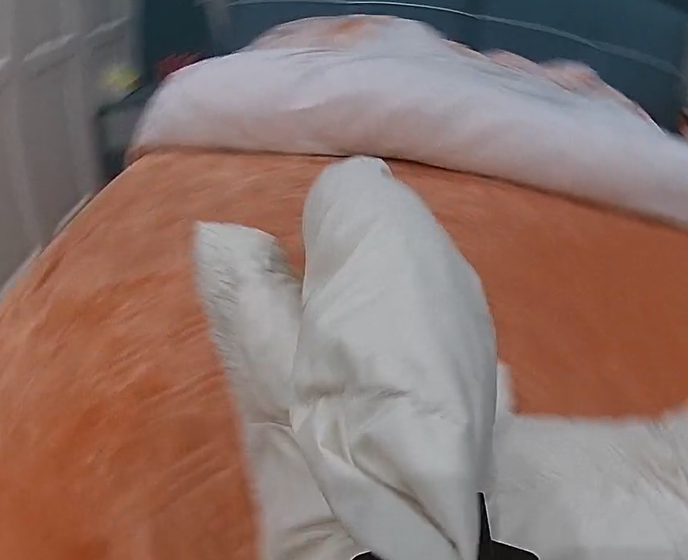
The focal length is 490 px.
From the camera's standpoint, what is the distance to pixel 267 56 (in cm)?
106.1

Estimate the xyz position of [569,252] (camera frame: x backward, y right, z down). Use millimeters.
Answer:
(-773, 376, -57)

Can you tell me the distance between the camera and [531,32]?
5.382 ft

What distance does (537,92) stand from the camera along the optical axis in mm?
1131

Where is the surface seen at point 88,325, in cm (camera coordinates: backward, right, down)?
(-56.9, -33.0, 3.8)

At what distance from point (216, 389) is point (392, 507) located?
429mm

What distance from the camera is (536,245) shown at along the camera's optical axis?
0.787m

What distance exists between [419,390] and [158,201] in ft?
2.854

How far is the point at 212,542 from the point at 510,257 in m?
0.595

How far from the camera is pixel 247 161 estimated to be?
103.9 centimetres

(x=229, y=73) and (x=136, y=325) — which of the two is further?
(x=229, y=73)

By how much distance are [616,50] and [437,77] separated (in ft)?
3.824

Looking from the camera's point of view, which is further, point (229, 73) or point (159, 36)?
point (159, 36)

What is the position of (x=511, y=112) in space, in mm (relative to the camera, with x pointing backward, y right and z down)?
(-965, 332, -371)

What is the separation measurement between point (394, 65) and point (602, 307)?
703mm

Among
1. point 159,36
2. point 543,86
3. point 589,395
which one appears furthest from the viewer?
point 159,36

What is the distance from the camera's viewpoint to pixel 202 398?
477 millimetres

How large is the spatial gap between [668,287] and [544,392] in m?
0.419

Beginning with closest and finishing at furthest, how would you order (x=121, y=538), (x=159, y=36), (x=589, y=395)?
(x=121, y=538), (x=589, y=395), (x=159, y=36)

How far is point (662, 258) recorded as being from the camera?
0.810 m

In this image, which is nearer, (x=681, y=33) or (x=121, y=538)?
(x=121, y=538)

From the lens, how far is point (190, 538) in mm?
348

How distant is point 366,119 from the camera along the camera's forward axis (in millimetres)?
1005
